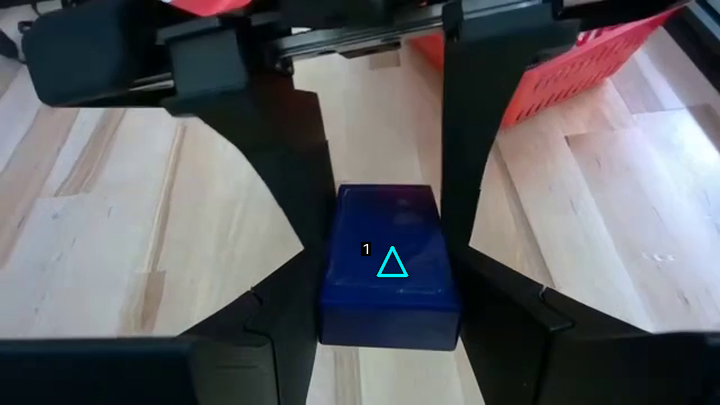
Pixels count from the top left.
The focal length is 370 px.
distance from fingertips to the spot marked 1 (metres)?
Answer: 0.013 metres
